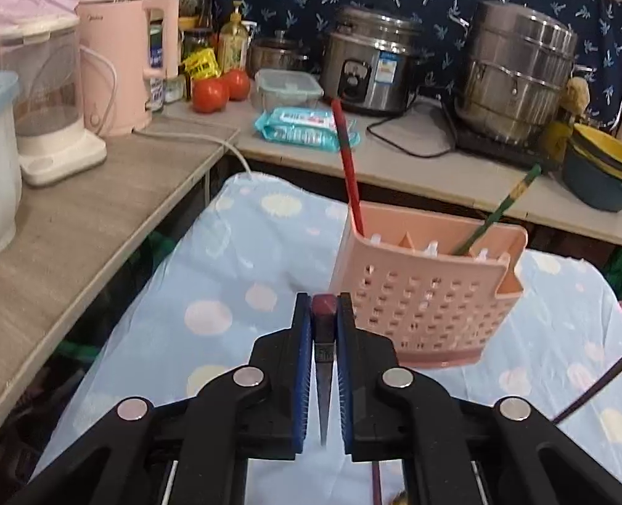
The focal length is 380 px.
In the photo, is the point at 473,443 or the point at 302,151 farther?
the point at 302,151

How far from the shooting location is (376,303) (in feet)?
1.053

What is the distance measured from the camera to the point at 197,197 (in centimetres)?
59.7

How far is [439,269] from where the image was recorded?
0.964 ft

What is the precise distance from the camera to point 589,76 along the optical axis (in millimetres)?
859

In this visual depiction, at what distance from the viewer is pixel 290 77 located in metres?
0.857

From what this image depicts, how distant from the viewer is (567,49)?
0.615 metres

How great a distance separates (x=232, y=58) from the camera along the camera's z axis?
94.2cm

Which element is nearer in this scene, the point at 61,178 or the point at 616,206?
the point at 61,178

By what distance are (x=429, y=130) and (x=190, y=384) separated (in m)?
0.835

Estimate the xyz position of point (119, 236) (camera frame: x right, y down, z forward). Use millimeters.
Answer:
(-217, -13, 393)

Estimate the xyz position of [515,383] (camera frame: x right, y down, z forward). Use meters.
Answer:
(0.225, 0.154, 0.365)

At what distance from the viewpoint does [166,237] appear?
0.504 metres

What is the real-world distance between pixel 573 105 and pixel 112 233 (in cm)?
108.0

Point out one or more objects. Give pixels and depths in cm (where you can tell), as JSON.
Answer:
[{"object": "wooden counter", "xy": [32, 249], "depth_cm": 34.7}, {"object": "dark red chopstick", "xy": [323, 375]}]

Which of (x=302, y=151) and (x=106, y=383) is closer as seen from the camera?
(x=106, y=383)

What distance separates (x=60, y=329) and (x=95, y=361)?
0.157 ft

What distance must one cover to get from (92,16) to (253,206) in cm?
41.6
